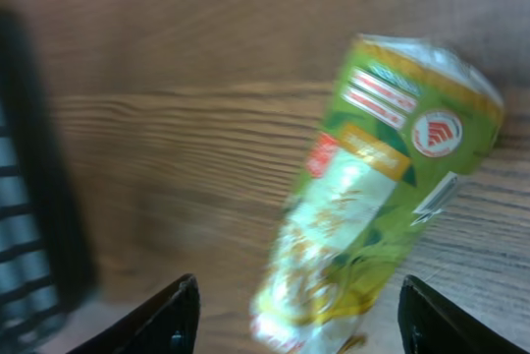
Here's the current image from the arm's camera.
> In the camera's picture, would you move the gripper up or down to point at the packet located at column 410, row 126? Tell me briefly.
The gripper should go up.
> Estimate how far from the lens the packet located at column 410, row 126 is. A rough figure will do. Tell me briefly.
Somewhere near 0.10 m.
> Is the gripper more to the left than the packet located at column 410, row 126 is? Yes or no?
yes
